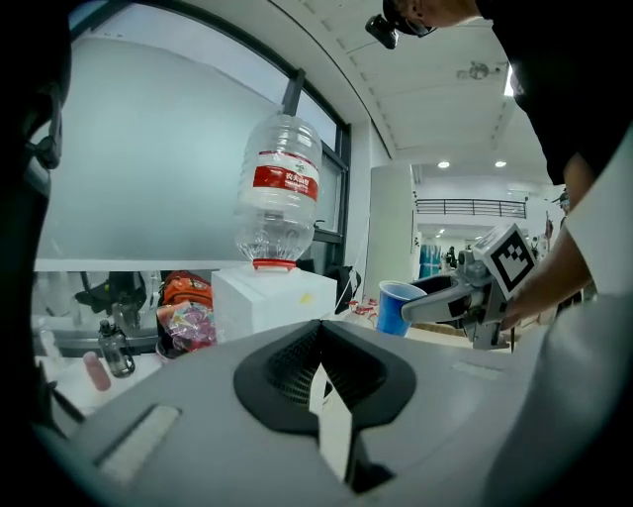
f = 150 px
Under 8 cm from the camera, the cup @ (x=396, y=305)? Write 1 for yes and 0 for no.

0

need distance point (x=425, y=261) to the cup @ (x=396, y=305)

298 cm

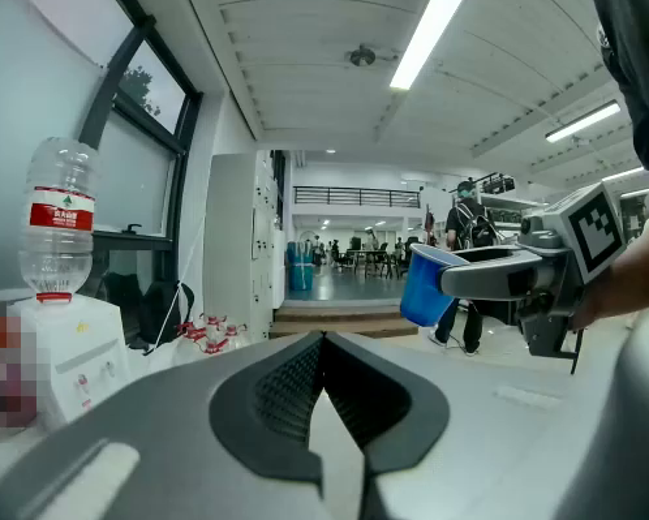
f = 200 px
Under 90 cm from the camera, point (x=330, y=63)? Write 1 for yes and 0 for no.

0

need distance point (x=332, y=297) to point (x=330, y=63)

289 cm

